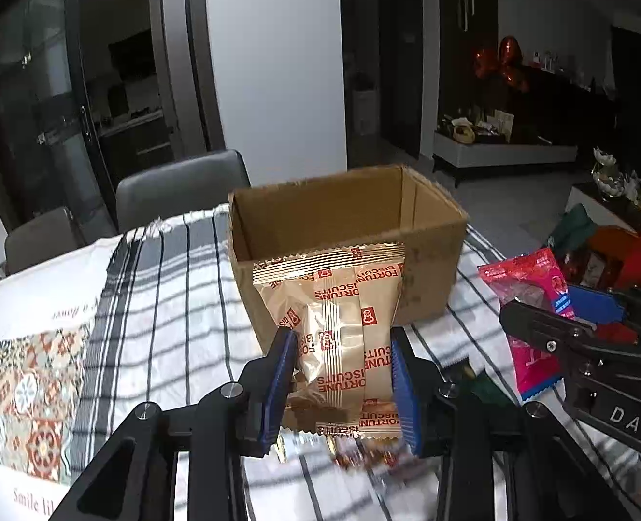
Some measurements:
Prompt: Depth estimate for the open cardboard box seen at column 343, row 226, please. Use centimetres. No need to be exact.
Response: 41 centimeters

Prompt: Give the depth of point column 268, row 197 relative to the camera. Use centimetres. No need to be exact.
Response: 35 centimeters

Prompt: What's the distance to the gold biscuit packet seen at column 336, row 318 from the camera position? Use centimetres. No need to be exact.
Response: 12 centimeters

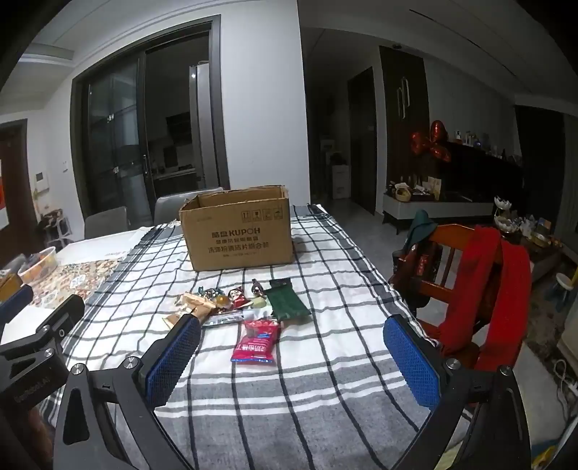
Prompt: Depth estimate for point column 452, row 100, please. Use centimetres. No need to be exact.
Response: 194 centimeters

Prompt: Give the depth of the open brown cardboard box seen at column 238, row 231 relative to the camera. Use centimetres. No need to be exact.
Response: 45 centimeters

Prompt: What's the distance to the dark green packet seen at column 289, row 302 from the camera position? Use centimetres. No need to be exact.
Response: 35 centimeters

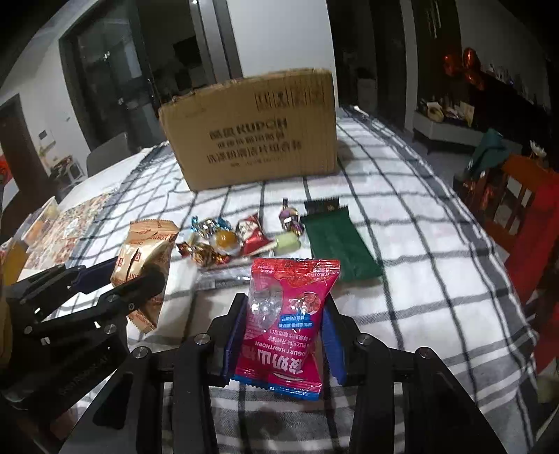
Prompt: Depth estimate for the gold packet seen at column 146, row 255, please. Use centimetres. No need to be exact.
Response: 13 centimeters

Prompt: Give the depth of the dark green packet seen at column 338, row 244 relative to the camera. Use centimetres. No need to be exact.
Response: 18 centimeters

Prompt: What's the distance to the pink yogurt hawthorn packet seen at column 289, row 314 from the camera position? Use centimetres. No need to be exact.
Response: 10 centimeters

